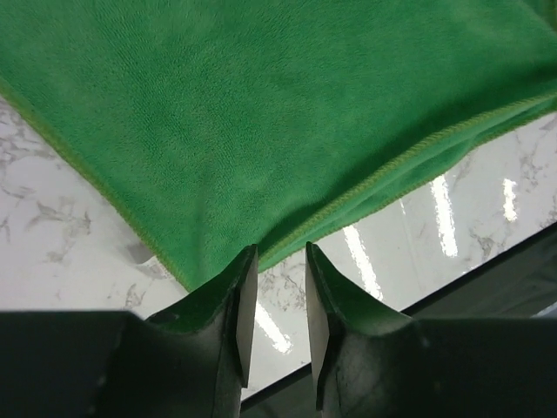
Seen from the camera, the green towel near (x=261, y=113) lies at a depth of 18.4 centimetres.
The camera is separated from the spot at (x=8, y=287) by 19.4 centimetres.
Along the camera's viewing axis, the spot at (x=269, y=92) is 18.0 centimetres out.
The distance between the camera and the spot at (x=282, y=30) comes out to 16.8 centimetres.
